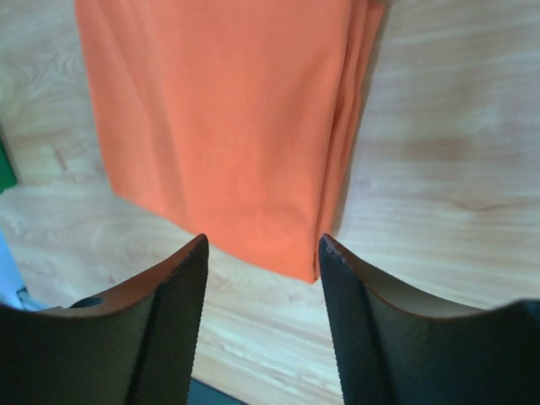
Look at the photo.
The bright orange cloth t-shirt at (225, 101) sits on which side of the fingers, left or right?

Left

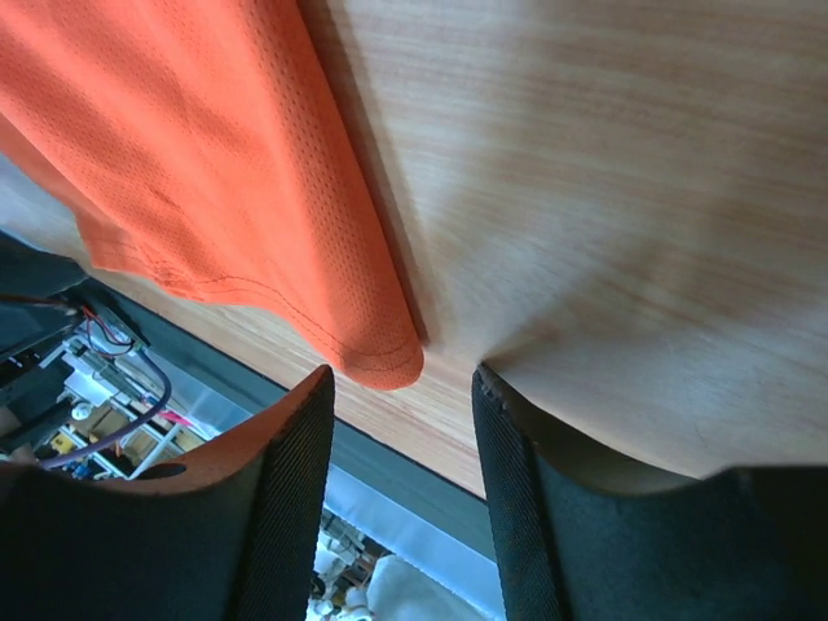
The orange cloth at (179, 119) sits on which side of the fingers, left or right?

Left

